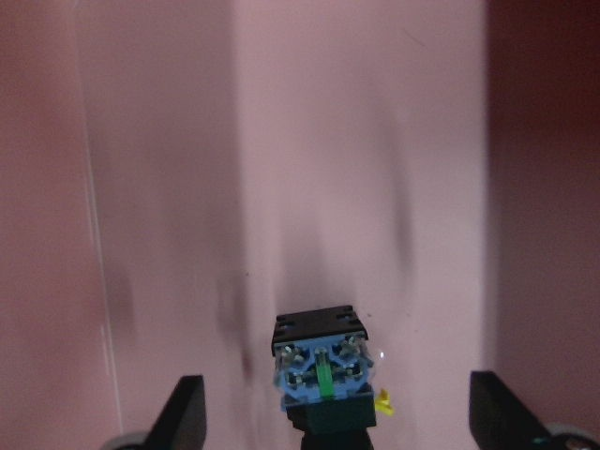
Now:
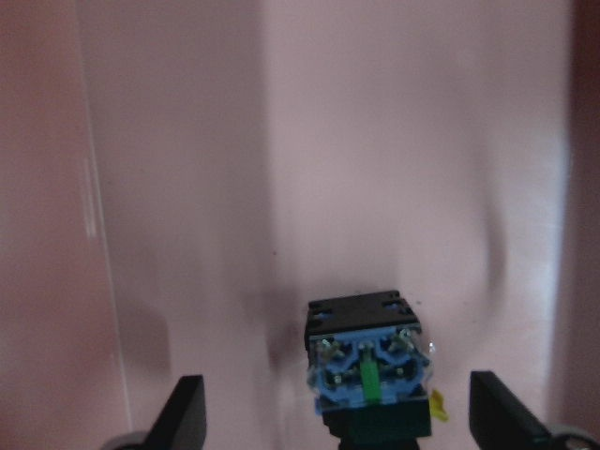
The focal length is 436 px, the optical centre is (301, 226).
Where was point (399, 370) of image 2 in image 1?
[349, 371]
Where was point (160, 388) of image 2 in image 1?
[148, 391]
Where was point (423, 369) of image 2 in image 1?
[368, 370]
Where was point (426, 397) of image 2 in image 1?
[371, 392]
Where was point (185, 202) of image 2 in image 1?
[171, 231]
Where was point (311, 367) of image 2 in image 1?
[276, 369]
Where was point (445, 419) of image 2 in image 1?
[391, 412]
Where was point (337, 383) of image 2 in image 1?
[298, 383]
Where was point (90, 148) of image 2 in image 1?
[90, 186]
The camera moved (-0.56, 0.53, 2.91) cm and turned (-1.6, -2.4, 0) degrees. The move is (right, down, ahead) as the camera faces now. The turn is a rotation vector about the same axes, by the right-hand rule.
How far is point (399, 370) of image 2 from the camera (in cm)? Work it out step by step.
Match in image 1: (349, 371)
Lens distortion: small
Corrected for the turn = (349, 371) rotated by (1.6, 2.4, 0) degrees = (367, 358)
Parallax in x = 367 - 399 = -32 px
Pixels from centre = 367 - 301 = 66 px
Depth = (focal length × move right - pixels from centre × move ahead) / parallax = (436 × (-0.56) - 66 × 2.91) / (-32) = (-244.16 - 192.06) / (-32) = -436.22 / (-32) = 13.6 cm
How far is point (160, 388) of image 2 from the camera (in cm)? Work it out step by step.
Match in image 1: (148, 391)
Lens distortion: small
Corrected for the turn = (148, 391) rotated by (1.6, 2.4, 0) degrees = (170, 375)
Parallax in y = 375 - 388 = -13 px
Pixels from centre = 375 - 226 = 149 px
Depth = (focal length × move down - pixels from centre × move ahead) / parallax = (436 × 0.53 - 149 × 2.91) / (-13) = (231.08 - 433.59) / (-13) = -202.51 / (-13) = 15.6 cm
